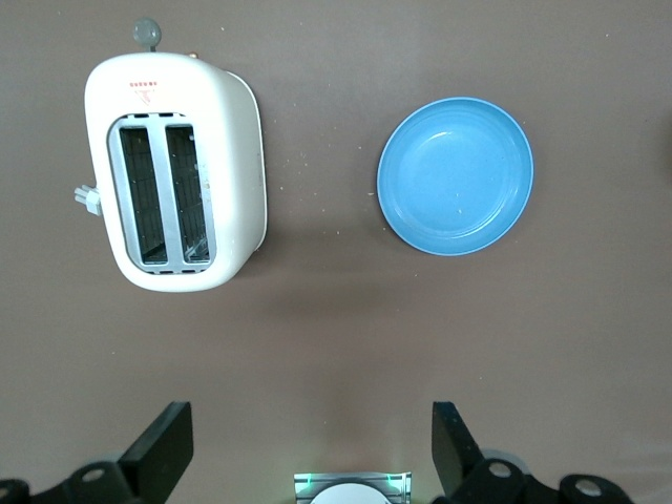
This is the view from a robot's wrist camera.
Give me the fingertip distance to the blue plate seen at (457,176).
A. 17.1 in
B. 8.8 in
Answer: A. 17.1 in
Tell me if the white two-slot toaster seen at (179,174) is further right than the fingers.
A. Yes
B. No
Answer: B. No
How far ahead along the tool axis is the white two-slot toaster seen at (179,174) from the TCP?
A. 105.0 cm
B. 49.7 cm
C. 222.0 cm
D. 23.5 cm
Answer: D. 23.5 cm
